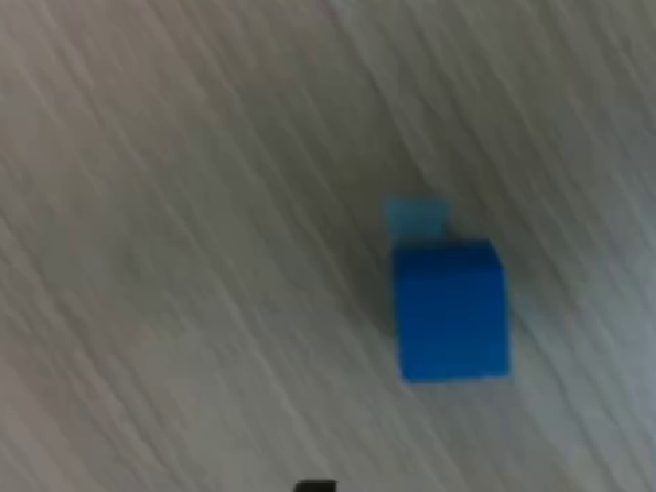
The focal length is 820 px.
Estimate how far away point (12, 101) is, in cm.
20.0
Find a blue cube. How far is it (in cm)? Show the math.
Location: (449, 287)
Edge pixels: (397, 315), (505, 307)
Size in pixels = sqrt((505 - 397)^2 + (315 - 307)^2) = 108 px
Actual size ≈ 2.4 cm
Distance from the camera = focal length * actual size / size in pixels = 820 * 2.4 / 108 = 18.2 cm
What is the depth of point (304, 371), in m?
0.214
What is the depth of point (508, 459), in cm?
21.9
